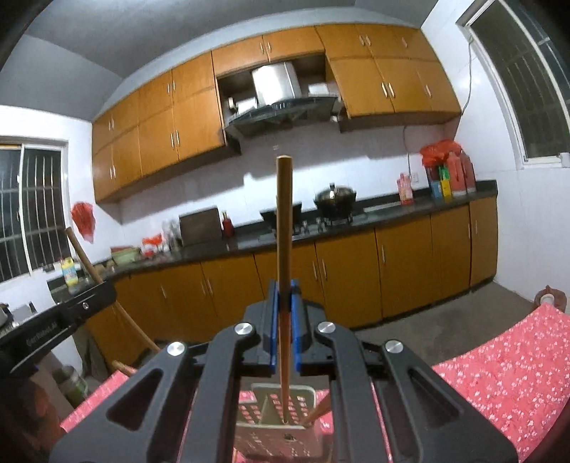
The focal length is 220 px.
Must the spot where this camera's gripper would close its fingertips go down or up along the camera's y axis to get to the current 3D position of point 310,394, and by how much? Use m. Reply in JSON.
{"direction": "down", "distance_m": 0.149}

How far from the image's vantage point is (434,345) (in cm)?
95.8

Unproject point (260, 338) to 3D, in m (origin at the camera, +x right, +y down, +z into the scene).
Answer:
(-0.009, 0.040, 0.076)

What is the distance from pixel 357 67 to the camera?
1.265m

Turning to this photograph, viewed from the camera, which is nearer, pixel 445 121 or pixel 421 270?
pixel 421 270

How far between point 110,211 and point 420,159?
10.706ft

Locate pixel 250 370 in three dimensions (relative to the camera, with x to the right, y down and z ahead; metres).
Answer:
(-0.012, 0.048, 0.065)

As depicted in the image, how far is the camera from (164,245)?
6.324 feet

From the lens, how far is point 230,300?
1.404 meters

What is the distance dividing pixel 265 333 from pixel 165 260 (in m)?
1.689

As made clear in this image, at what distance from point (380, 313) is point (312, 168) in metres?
1.256

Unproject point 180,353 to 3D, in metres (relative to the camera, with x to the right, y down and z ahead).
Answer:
(-0.036, 0.042, 0.062)

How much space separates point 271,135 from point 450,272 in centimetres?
182.3

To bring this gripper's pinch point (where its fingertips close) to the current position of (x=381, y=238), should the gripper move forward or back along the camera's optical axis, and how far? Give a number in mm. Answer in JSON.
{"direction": "forward", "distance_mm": 1122}

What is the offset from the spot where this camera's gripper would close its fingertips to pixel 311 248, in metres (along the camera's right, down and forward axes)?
(0.159, 0.061, 1.171)

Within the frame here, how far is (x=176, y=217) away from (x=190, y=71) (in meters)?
1.387

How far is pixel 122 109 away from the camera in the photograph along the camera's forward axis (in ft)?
4.841

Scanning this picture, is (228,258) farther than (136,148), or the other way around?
(136,148)

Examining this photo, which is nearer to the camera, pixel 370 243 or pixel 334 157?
pixel 370 243

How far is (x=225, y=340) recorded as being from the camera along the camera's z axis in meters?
0.071

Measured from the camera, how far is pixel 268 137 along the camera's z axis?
1.782m

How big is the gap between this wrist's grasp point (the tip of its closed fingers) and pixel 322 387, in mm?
1174

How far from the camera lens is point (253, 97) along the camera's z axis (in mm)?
1718

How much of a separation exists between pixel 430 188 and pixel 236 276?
1790mm

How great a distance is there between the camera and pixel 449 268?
1.228 m
